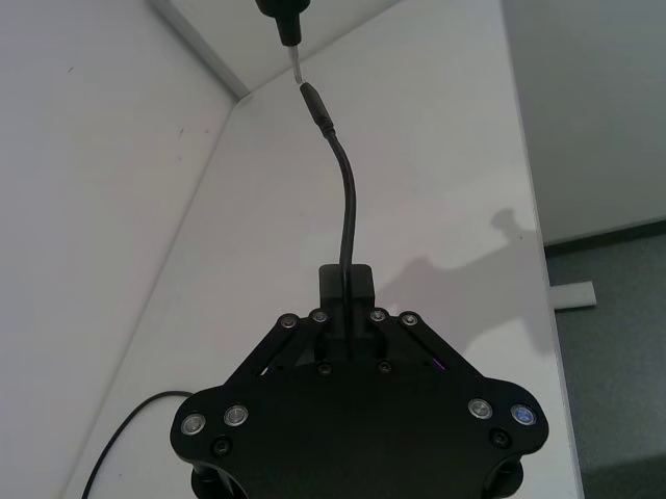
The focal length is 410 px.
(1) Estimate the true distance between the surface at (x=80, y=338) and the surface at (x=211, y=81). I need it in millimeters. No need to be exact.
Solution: 742 mm
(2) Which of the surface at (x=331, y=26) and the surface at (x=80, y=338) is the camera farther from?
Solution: the surface at (x=331, y=26)
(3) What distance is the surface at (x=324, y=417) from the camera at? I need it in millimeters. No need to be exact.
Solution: 99 mm
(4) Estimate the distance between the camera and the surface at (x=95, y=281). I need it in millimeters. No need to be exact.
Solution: 582 mm
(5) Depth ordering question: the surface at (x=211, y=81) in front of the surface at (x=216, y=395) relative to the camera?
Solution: no
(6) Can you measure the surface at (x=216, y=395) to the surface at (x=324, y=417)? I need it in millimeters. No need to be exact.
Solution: 28 mm
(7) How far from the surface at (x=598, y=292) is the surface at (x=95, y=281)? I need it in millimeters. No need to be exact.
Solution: 1065 mm
